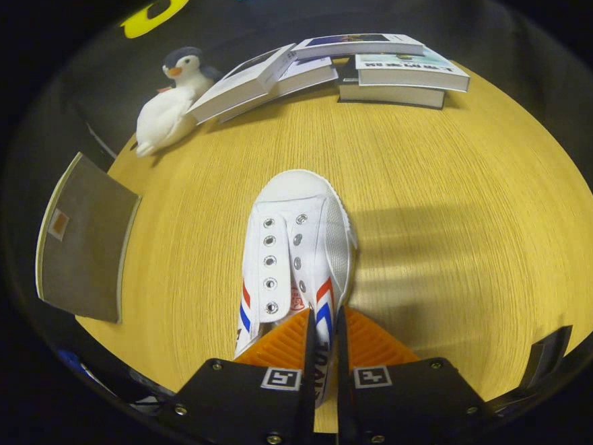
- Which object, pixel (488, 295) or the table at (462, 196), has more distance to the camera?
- the table at (462, 196)
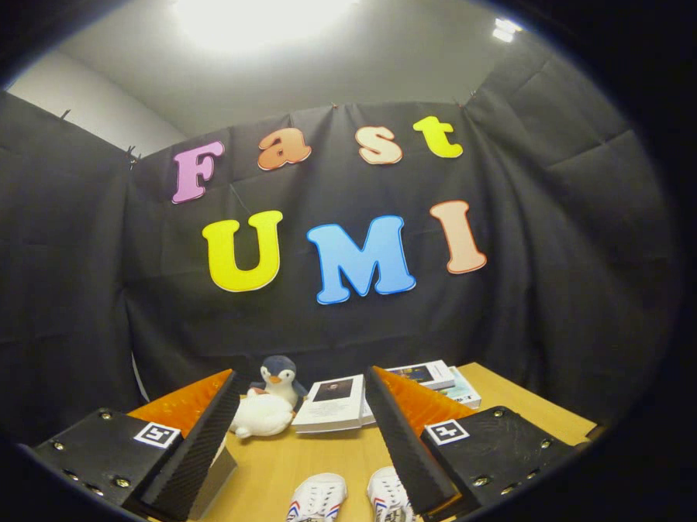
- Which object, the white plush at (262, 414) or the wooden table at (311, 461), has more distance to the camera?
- the white plush
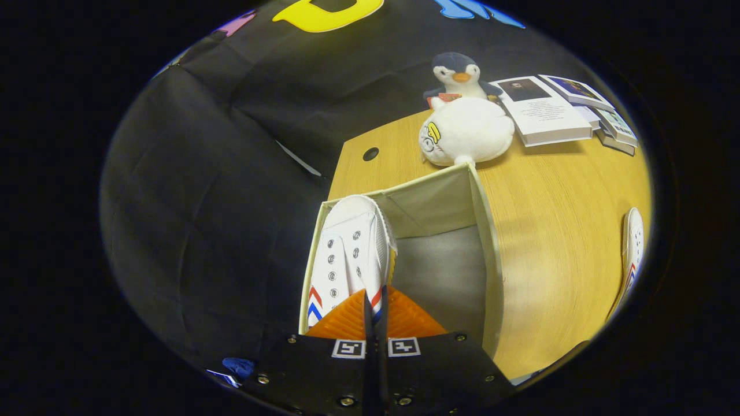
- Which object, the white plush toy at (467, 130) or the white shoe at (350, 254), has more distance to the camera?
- the white plush toy
